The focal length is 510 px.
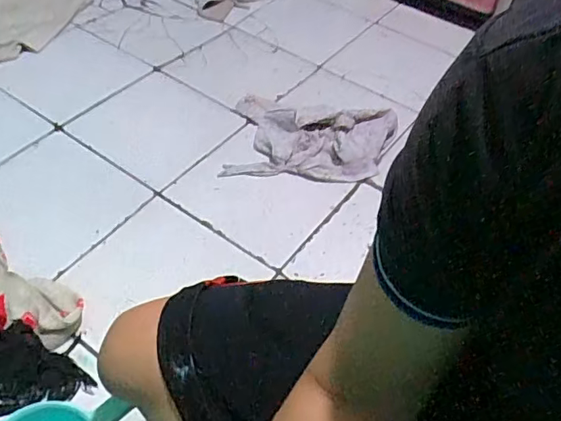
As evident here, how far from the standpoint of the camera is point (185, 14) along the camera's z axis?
1.555 m

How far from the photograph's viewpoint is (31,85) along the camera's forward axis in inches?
51.72

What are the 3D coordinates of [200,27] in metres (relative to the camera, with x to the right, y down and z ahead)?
(-0.239, -0.546, 1.528)

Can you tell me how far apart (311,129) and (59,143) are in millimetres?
565

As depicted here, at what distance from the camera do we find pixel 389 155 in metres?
1.172

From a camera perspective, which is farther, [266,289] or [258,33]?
[258,33]

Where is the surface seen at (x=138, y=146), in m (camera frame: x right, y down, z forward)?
(-0.347, -0.156, 1.250)

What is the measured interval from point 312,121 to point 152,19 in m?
0.718

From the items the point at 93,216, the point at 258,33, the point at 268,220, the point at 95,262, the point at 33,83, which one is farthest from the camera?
the point at 258,33

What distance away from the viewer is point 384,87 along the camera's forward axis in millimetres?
1364

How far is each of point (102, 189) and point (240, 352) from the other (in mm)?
731

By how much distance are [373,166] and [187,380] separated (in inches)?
30.02

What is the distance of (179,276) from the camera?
3.047 ft

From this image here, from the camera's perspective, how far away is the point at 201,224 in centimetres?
99.5

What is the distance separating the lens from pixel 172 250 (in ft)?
3.120

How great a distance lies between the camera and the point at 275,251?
97.0 cm

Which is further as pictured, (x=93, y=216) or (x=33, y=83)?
(x=33, y=83)

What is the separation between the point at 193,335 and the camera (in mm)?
508

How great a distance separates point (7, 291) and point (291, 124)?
68.5cm

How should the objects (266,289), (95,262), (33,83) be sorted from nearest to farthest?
1. (266,289)
2. (95,262)
3. (33,83)

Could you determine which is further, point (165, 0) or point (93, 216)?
point (165, 0)

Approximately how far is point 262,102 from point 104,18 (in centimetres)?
63.4

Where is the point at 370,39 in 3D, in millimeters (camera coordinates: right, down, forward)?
(268, -507, 1522)
